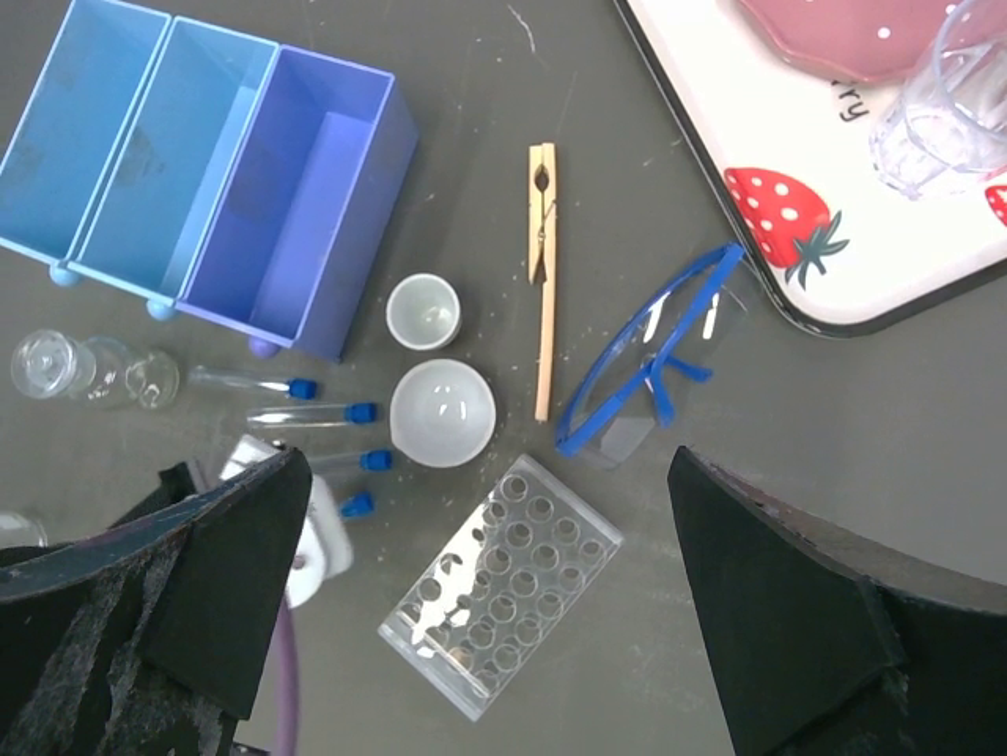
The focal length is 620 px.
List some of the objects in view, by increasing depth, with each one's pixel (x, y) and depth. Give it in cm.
white plastic device: [324, 548]; 23.4 cm
clear glass cup: [944, 133]; 30.7 cm
blue safety glasses: [628, 391]; 34.9 cm
clear glass bottle: [104, 372]; 36.3 cm
pink plate: [870, 41]; 37.3 cm
clear plastic well plate: [532, 547]; 38.0 cm
white ceramic bowl: [441, 413]; 38.4 cm
strawberry print tray: [784, 148]; 38.6 cm
white ceramic bowl: [424, 312]; 38.8 cm
wooden test tube clamp: [542, 158]; 39.5 cm
blue plastic drawer: [154, 213]; 40.3 cm
plastic tube with blue cap: [293, 388]; 40.3 cm
blue plastic drawer: [71, 129]; 40.7 cm
plastic tube with blue cap: [306, 415]; 40.9 cm
blue plastic drawer: [293, 240]; 42.0 cm

